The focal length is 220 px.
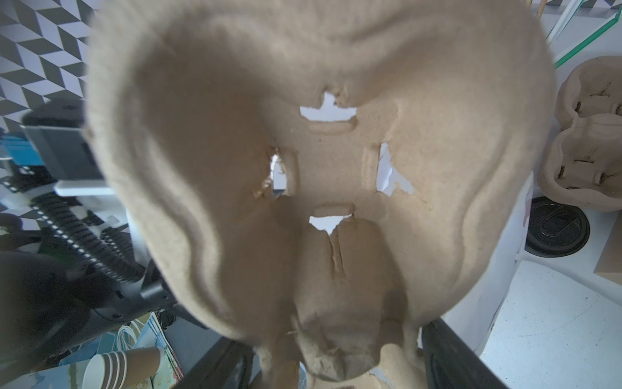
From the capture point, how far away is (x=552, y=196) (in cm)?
31.1

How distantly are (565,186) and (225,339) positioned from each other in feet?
1.488

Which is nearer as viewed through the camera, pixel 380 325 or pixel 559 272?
pixel 380 325

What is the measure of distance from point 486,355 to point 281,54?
464 millimetres

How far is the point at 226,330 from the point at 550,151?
0.452m

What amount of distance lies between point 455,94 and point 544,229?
40.8 centimetres

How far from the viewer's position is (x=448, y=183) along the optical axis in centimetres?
6.2

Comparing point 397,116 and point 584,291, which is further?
point 584,291

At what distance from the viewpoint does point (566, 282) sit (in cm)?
32.1

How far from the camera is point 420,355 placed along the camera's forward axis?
0.070 metres

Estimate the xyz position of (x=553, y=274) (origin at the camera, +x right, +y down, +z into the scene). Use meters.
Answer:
(0.337, 0.101, 0.330)

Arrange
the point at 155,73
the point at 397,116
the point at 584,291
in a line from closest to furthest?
the point at 155,73 → the point at 397,116 → the point at 584,291

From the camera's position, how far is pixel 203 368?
6.4cm

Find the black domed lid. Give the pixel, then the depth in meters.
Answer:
(557, 229), 0.322 meters

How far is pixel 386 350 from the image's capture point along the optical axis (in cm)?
7.2

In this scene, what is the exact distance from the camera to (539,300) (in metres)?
0.329

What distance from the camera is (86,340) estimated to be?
0.160 meters

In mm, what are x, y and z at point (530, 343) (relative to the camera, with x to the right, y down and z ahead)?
(296, 195, 323)
